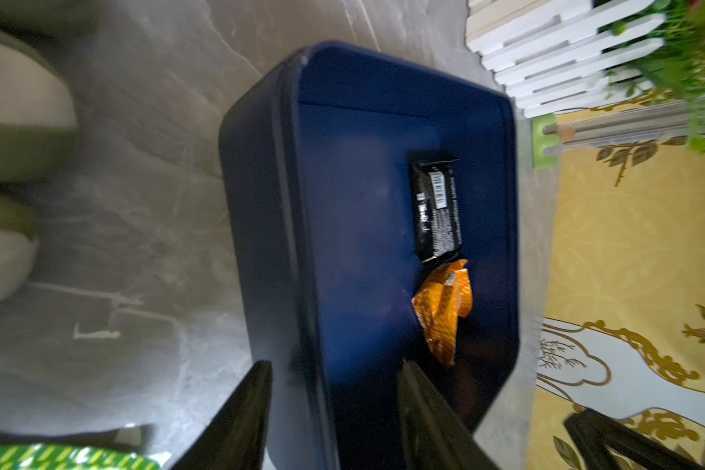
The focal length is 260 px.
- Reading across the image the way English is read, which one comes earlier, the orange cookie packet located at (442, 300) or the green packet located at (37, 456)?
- The green packet.
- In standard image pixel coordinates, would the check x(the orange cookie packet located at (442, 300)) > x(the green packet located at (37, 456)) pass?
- Yes.
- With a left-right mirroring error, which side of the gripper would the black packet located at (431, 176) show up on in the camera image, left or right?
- Left.
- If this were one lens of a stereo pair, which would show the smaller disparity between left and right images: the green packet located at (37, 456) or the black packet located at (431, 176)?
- The black packet.
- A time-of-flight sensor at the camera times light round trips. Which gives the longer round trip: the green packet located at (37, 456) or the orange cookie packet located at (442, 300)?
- The orange cookie packet.
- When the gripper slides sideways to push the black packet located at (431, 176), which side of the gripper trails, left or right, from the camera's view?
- Left.
